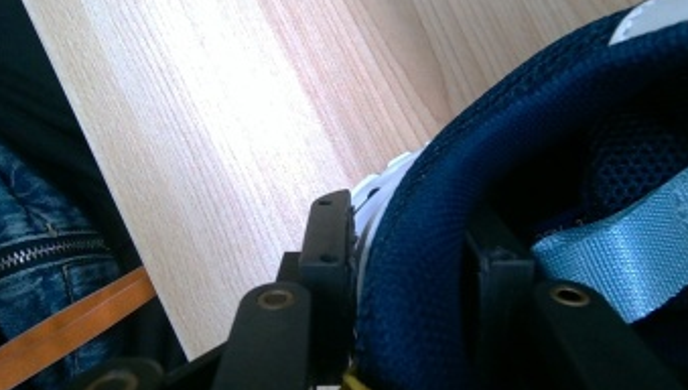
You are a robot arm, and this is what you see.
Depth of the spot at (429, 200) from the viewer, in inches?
Around 3.0 inches.

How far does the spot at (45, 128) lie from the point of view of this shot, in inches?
Depth: 9.5 inches.

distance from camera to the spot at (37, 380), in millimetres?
It's roughly 190 millimetres from the lens.

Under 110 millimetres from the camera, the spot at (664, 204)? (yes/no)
Yes.

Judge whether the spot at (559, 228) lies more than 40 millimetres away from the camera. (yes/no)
Yes.

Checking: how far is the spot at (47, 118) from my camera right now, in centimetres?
Estimated at 24.2 centimetres.

